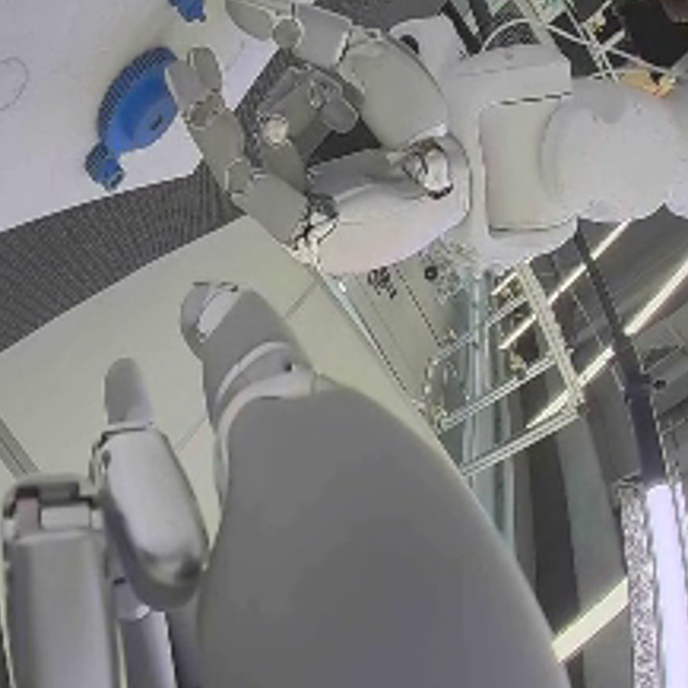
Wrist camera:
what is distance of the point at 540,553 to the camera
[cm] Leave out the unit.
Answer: 236.5
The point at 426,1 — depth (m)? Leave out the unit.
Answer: 0.508
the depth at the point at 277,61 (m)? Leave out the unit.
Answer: 0.364
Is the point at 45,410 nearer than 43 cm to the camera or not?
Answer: No
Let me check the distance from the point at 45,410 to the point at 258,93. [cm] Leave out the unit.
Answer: 85.7
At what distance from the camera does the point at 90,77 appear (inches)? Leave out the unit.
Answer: 7.2
